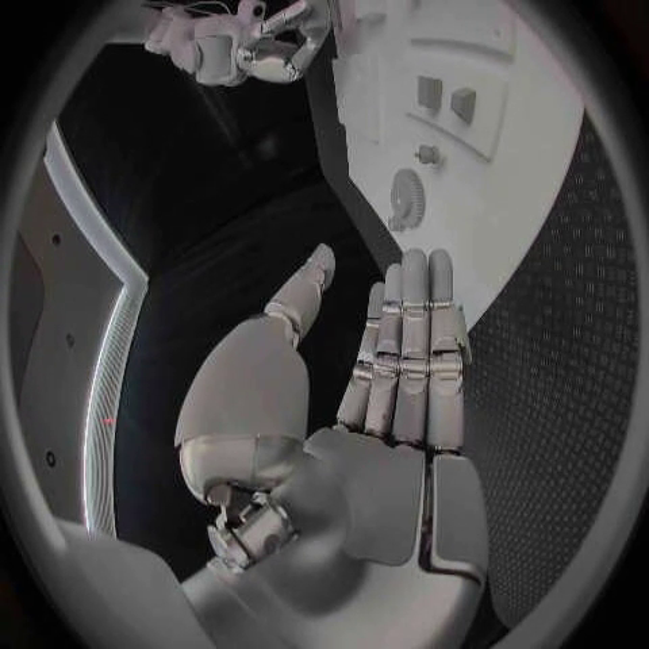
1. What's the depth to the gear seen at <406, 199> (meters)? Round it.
0.19 m
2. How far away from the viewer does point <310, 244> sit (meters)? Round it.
1.02 m
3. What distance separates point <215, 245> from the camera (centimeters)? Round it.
113 cm
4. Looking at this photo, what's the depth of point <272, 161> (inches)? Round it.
38 in
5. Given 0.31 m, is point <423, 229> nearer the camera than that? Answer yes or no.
yes
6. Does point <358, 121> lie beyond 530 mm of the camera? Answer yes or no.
no
